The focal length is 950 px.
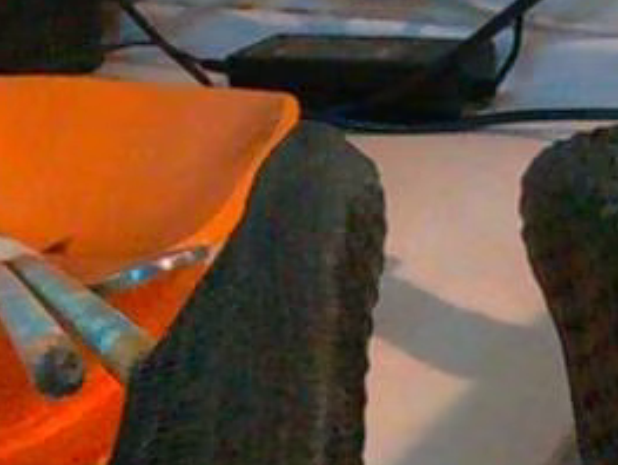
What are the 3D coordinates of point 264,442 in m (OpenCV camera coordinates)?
(-0.003, 0.013, 0.061)

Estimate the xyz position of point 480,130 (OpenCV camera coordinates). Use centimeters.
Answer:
(7.9, -4.7, 42.7)

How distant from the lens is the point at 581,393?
86mm

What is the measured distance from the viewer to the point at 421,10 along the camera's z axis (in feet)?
1.54

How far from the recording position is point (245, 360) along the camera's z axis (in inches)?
2.57

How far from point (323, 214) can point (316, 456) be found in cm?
2.3

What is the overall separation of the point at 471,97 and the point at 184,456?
1.269 feet

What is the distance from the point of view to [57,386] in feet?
0.51

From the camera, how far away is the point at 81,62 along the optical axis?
57.8 centimetres

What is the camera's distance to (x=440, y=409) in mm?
246

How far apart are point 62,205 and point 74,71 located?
0.937 feet

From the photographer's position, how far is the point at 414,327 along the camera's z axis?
281 mm

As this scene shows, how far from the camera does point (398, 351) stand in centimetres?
27.1

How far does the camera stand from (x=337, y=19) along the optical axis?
1.662 ft

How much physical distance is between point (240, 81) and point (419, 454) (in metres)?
0.29

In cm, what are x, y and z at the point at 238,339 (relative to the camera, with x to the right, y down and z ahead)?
(-0.5, 0.7, 6.7)
